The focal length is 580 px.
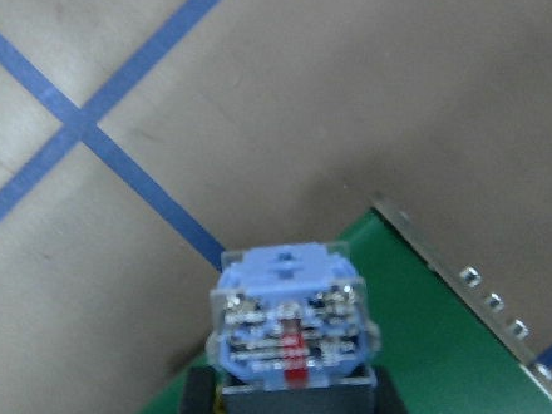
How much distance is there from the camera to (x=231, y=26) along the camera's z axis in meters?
0.247

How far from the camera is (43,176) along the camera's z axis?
10.22 inches

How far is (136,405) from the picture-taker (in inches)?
11.43

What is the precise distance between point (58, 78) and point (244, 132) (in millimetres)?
85

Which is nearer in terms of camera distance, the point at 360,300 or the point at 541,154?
the point at 360,300

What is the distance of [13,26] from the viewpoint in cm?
24.3

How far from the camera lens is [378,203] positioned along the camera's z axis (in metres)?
0.206

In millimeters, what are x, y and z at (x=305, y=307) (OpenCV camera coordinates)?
(6, 22, 127)

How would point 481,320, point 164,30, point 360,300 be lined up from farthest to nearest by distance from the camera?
point 164,30 > point 481,320 > point 360,300

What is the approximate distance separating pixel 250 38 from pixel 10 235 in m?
0.143

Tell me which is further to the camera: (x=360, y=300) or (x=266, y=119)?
(x=266, y=119)

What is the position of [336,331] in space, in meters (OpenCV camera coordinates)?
(0.013, 0.027, 0.128)

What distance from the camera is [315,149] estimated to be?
0.263m

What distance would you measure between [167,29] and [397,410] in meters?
0.182

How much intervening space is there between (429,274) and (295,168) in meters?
0.084

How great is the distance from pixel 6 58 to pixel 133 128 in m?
0.062

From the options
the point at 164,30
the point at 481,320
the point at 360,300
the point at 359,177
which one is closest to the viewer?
the point at 360,300

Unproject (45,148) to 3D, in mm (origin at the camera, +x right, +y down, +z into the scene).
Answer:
(-104, -26, 257)

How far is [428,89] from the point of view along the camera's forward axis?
25.8 centimetres

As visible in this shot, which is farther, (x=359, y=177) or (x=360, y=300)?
(x=359, y=177)

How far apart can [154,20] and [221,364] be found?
169mm

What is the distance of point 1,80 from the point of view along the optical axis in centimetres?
24.8

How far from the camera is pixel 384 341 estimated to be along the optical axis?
0.212m
